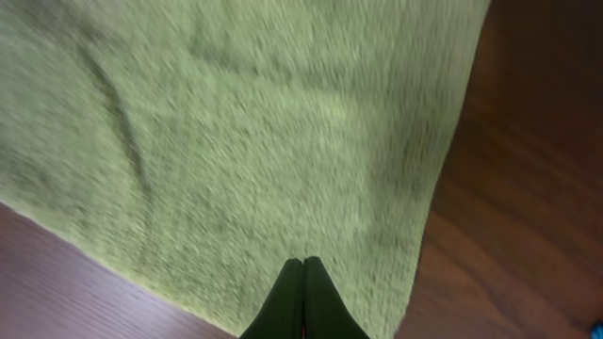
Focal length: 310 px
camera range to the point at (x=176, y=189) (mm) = 152
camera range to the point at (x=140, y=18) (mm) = 139
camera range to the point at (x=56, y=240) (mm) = 162
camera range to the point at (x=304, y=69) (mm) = 141
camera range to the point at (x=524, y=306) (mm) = 163
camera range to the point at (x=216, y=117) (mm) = 146
